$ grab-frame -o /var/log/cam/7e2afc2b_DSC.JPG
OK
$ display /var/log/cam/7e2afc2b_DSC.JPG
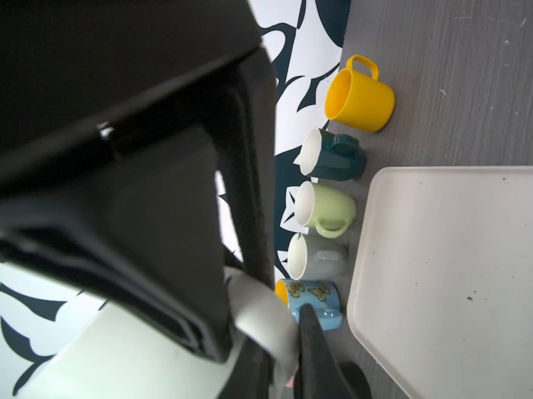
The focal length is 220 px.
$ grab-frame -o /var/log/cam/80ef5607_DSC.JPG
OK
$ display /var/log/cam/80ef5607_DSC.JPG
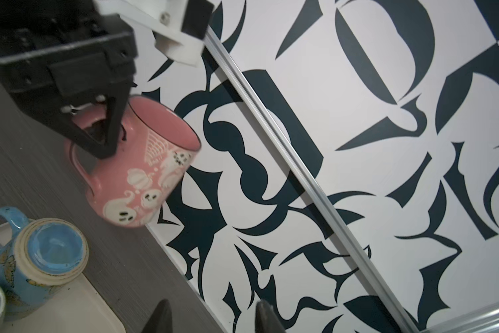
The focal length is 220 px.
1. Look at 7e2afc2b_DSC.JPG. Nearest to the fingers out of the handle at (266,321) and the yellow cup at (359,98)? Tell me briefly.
Looks like the handle.
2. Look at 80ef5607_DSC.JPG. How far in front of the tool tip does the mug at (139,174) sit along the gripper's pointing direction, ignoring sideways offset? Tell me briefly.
12.7 centimeters.
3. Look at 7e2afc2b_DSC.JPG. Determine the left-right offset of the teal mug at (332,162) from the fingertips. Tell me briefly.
Something like 9.2 centimeters right.
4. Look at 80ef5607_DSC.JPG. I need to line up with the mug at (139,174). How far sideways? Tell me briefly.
7.9 centimeters left, approximately.
